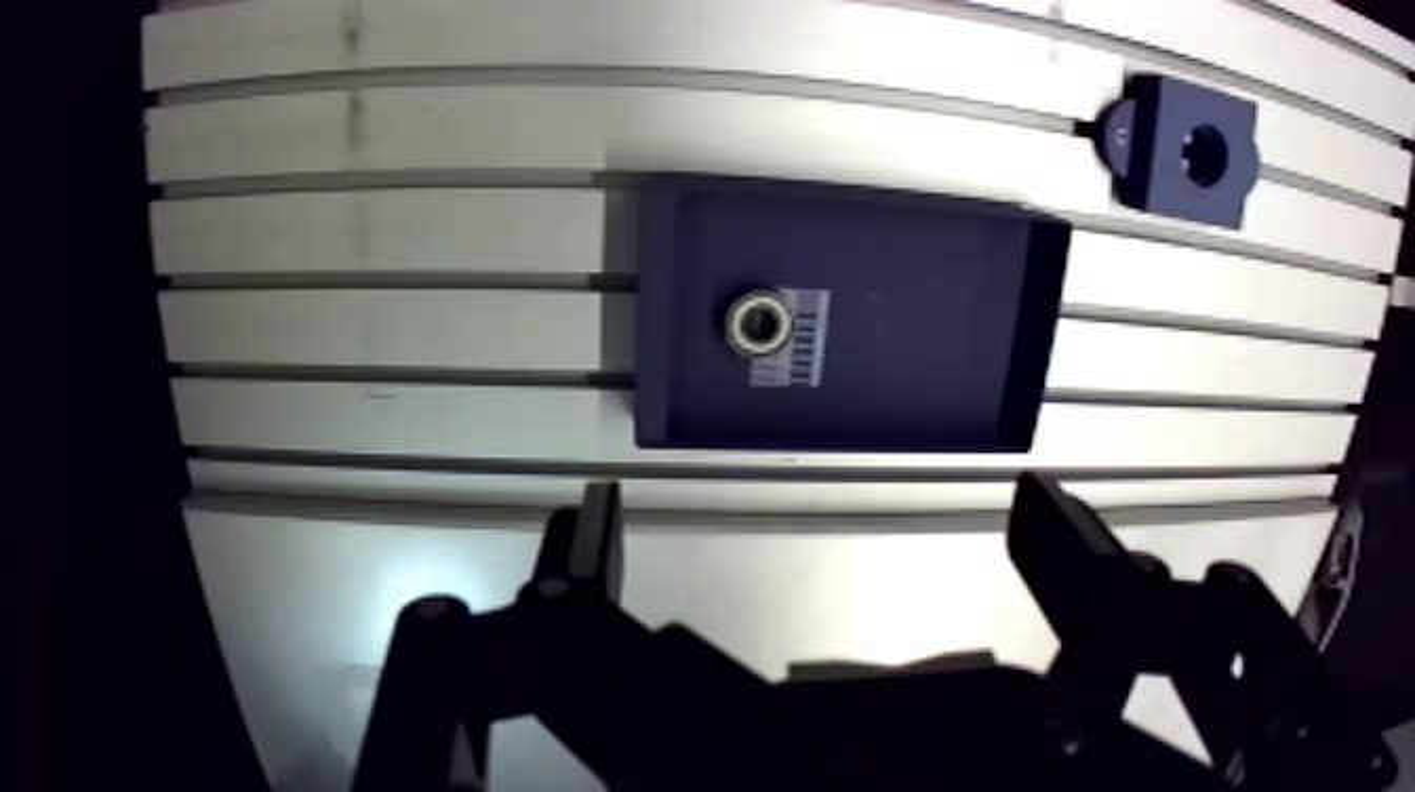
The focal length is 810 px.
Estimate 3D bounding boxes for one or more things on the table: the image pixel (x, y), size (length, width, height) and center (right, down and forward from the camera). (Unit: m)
1. dark plastic tray: [942, 321], [0.213, 0.134, 0.030], [0.072, -0.034, 0.389] m

